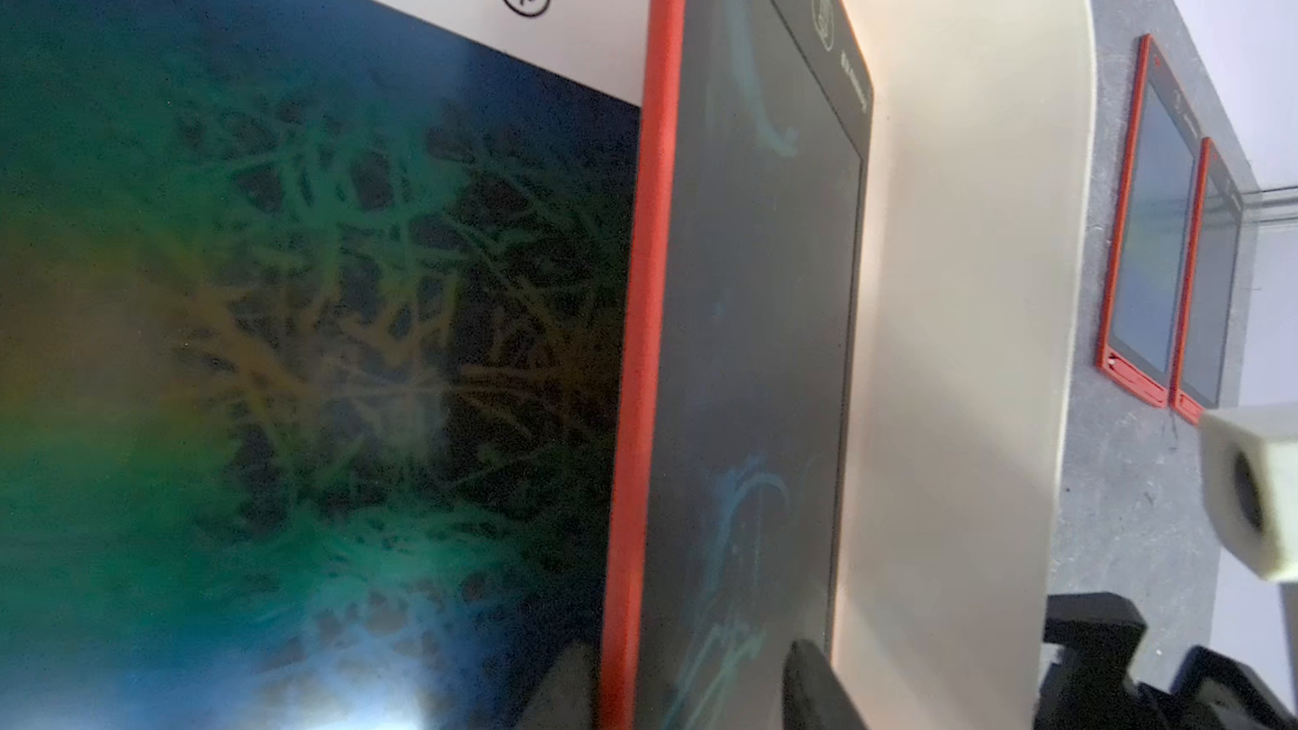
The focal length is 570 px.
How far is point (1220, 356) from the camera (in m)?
0.56
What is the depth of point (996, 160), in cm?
17.6
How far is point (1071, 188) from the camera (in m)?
0.16
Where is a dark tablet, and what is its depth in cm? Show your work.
Position in the image: (1215, 234)
Edges: (1193, 422), (1222, 160)
Span in pixels = √((1222 - 1193)² + (422 - 160)²) = 264 px
Real span ≈ 22.8 cm
Distance = focal length · real span / span in pixels = 570 · 22.8 / 264 = 49.2 cm
